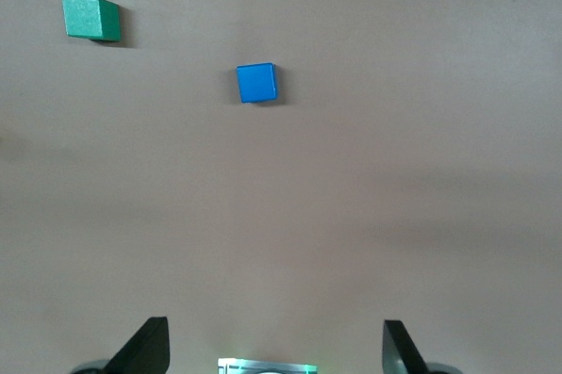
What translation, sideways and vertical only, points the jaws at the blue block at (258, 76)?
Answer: Go 4.8 cm to the left and 18.3 cm up.
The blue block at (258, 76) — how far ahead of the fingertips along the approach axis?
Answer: 36.4 cm in the pointing direction.
